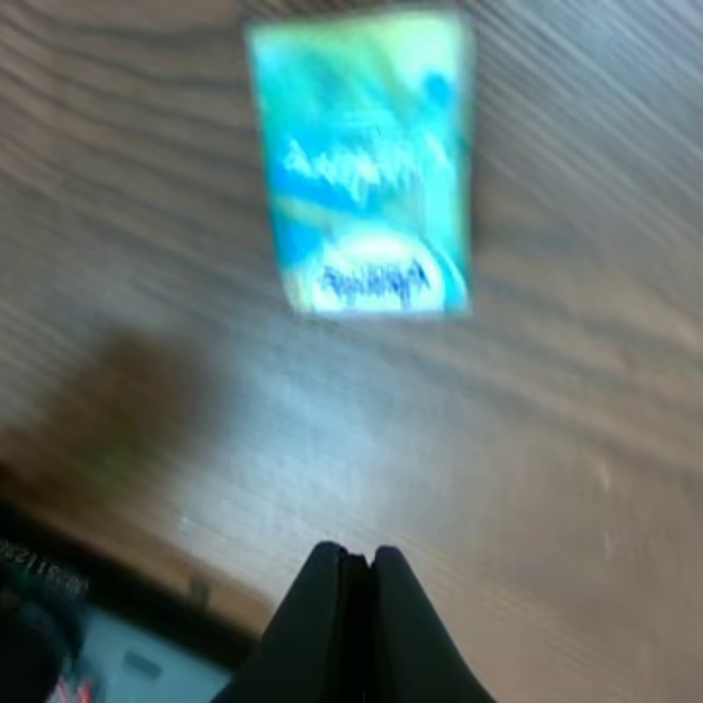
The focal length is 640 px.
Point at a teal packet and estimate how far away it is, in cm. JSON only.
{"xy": [362, 75], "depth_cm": 15.3}
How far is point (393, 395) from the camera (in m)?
0.22
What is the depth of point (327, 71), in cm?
15.4
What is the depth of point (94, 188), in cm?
19.7
